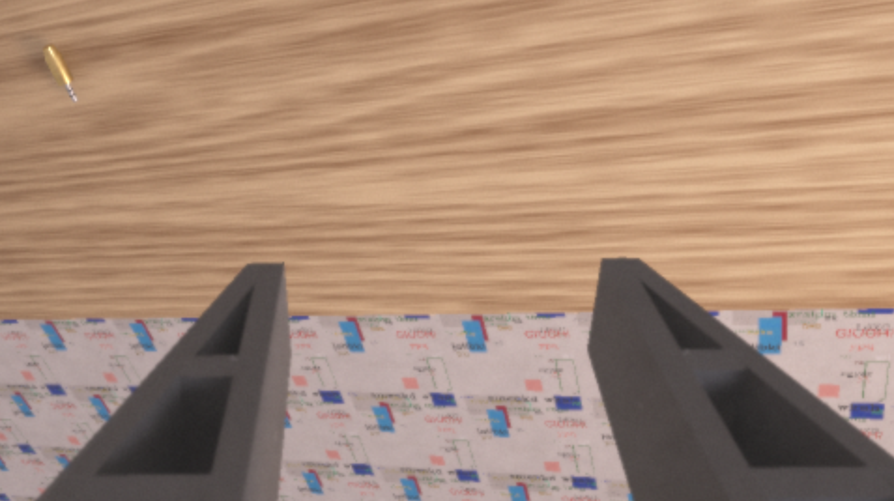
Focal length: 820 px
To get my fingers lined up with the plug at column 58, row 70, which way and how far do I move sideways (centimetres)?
left 19.4 centimetres
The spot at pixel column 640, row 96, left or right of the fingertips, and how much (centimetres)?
right 13.0 centimetres
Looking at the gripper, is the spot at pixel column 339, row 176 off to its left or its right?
left
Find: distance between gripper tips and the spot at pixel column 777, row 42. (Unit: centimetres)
33.4 centimetres
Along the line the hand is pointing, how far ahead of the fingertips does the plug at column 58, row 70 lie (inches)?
14.7 inches
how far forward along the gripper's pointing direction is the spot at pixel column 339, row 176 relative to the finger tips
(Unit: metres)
0.344 metres
